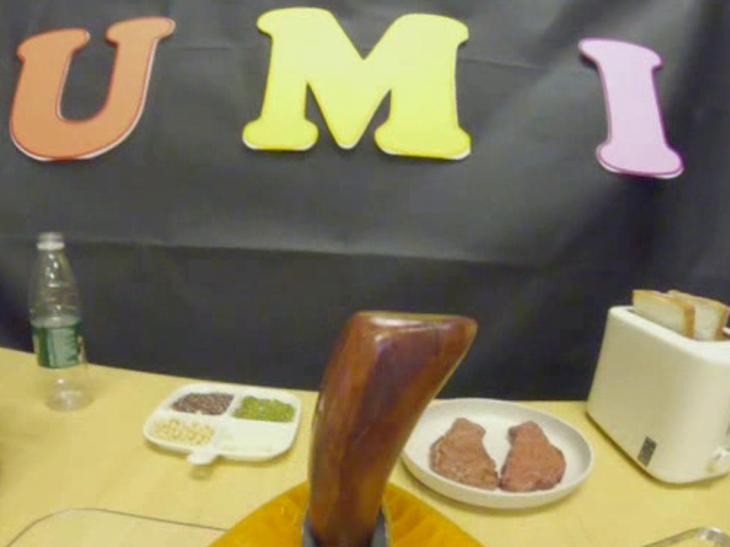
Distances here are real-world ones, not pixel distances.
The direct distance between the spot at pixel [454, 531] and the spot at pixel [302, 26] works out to 79.7 cm.
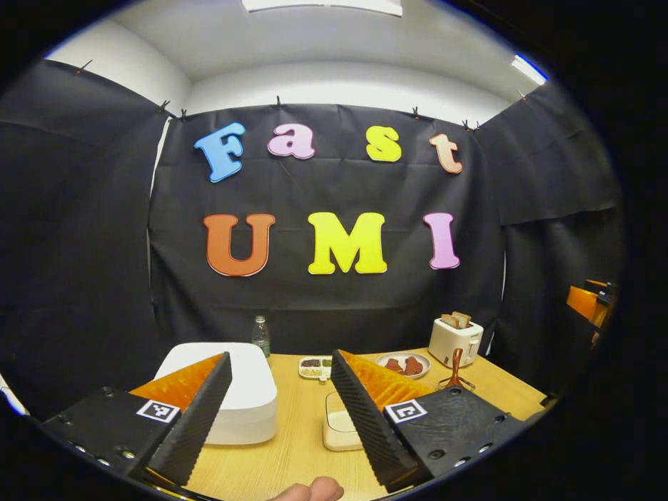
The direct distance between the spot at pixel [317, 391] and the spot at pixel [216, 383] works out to 55.3 cm.
